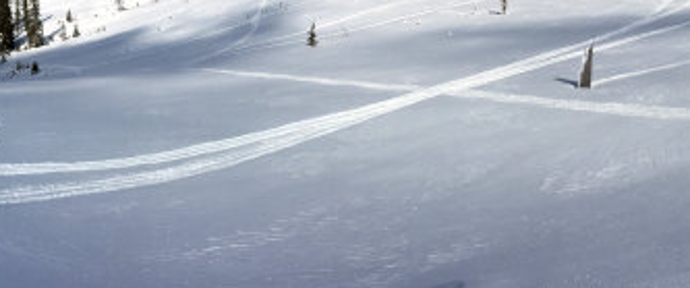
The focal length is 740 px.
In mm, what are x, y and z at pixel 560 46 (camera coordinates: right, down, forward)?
(7162, -3494, 28359)

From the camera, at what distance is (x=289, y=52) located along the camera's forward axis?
34.5m

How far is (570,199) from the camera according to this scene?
36.9ft

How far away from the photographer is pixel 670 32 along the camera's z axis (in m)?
29.8

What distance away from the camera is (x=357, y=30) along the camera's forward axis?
40182mm

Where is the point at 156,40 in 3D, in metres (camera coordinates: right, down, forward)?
(-13.56, -7.47, 52.04)

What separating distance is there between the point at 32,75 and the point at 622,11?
102ft

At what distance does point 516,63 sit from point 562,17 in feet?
47.6

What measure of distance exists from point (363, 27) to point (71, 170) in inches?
1121

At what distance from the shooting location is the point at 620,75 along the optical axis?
2065 centimetres

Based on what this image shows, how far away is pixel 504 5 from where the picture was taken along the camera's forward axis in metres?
40.2

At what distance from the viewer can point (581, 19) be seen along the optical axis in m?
36.7

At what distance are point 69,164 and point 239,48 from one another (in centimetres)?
2591

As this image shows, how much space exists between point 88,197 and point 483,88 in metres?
11.9

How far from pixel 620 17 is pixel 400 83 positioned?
17.6 m

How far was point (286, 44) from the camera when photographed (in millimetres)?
38336

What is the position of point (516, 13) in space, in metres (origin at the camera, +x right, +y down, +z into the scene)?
(8.35, -6.78, 40.81)

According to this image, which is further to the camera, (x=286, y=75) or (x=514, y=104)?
(x=286, y=75)

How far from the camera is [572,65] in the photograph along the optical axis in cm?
2333
